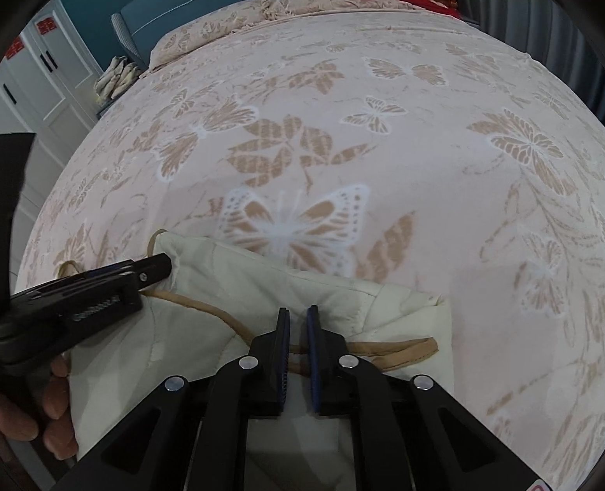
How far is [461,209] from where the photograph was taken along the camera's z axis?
0.137m

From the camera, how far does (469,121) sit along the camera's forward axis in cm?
18.0

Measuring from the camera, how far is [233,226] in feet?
0.559

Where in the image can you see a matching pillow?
(221, 30)

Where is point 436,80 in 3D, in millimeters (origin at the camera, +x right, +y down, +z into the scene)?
(179, -224, 230)

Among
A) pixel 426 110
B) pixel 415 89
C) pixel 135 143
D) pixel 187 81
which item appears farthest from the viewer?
pixel 187 81

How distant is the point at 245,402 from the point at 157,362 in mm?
94

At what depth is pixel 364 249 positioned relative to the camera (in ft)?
0.460

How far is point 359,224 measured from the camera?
14.9 cm

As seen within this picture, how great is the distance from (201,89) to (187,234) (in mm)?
356

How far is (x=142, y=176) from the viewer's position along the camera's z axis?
250 millimetres

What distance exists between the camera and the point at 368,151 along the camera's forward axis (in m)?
0.179

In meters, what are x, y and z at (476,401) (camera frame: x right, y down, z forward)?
(0.092, 0.080, 0.081)

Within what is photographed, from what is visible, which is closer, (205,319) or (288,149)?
(205,319)

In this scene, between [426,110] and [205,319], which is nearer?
[205,319]

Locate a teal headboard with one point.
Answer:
(143,15)

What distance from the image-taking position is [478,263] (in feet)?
0.386

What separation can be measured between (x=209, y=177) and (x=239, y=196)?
0.162 ft

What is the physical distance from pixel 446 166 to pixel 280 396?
0.612 feet
